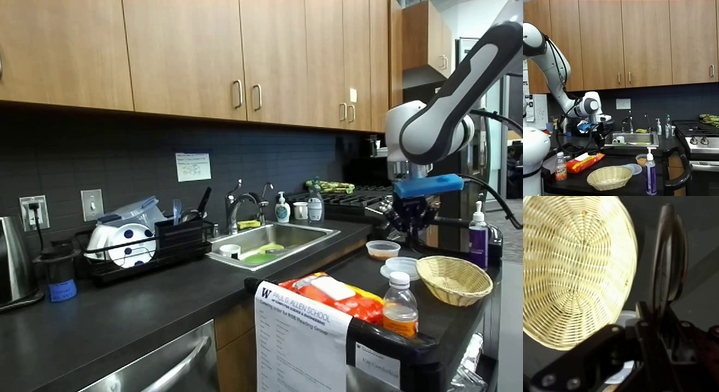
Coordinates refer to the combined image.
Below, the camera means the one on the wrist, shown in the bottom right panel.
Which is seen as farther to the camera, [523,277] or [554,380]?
[523,277]

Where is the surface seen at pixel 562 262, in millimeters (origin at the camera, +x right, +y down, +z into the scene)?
(-87, -46, 296)

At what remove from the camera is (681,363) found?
0.095 metres

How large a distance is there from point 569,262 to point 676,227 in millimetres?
199

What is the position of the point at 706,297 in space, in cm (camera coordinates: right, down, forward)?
(13.3, 0.4, 31.4)

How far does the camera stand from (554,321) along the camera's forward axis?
30.6 cm

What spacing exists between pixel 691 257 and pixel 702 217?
54mm

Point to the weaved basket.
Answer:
(571, 263)

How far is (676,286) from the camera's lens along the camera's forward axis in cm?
14.2

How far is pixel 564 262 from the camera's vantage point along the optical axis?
11.65 inches

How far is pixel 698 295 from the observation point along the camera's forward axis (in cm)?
31.4

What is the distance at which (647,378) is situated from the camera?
76 mm

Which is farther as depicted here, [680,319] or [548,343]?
[680,319]

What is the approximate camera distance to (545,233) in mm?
257

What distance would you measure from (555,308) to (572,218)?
5.51 inches

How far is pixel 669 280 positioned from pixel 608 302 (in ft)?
0.527

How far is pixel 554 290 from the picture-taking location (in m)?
0.312

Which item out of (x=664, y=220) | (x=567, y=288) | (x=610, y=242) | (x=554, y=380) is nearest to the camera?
(x=554, y=380)
